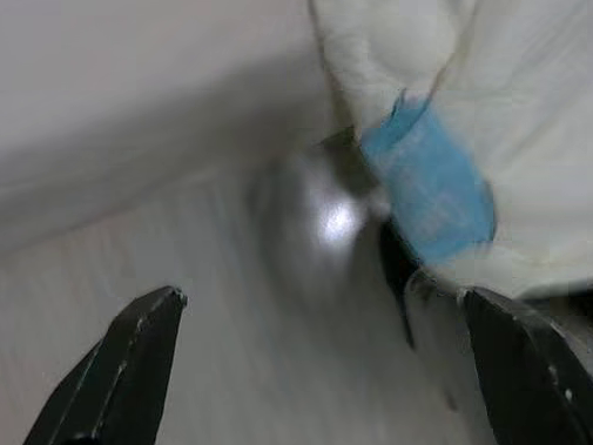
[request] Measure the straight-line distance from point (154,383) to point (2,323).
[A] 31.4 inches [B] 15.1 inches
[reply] A
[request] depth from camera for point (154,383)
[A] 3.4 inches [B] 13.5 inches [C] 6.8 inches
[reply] A
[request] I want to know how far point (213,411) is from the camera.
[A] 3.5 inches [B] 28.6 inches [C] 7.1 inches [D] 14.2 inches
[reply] B
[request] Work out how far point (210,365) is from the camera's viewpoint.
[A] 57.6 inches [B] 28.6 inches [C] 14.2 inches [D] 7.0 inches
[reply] B
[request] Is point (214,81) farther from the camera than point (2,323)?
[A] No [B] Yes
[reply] A
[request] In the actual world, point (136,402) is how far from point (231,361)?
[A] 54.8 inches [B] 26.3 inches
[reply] B
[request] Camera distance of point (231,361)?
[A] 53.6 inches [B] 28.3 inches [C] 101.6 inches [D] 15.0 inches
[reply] B
